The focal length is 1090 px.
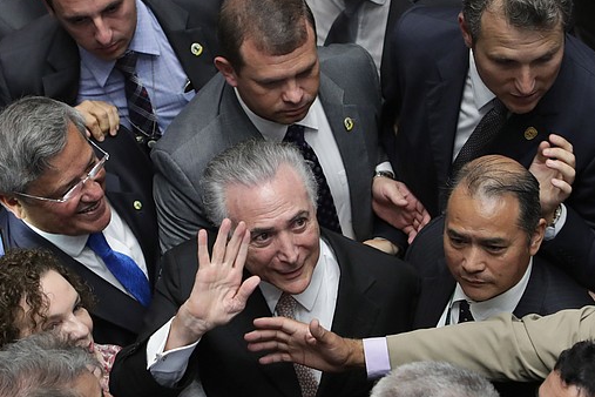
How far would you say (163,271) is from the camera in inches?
139

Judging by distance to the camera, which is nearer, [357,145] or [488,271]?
[488,271]

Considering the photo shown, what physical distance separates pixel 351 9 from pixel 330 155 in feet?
2.55

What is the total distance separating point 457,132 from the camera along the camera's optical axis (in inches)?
154

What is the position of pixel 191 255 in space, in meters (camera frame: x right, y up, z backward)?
(-0.34, -0.18, -3.49)

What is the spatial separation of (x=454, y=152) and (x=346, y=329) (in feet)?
2.84

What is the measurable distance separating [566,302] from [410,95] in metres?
0.99

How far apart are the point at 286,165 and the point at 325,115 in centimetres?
66

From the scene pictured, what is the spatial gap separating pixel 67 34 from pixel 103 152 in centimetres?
62

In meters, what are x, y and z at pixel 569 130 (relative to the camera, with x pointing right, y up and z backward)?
(0.89, 0.22, -3.57)

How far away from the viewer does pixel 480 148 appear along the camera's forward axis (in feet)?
12.6

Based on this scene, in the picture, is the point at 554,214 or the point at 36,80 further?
the point at 36,80

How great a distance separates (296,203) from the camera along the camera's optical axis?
3.31 meters

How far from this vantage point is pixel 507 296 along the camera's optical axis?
11.2ft

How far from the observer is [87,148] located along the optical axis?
3.76 metres

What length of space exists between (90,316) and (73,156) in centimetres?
54

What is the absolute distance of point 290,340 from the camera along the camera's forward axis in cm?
323

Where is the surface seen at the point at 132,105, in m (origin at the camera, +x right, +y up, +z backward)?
(-0.65, 0.37, -4.34)

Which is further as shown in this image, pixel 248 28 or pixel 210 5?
pixel 210 5

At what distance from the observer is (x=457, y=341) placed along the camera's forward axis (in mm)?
3286

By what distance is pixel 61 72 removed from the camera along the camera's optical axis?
4257 millimetres
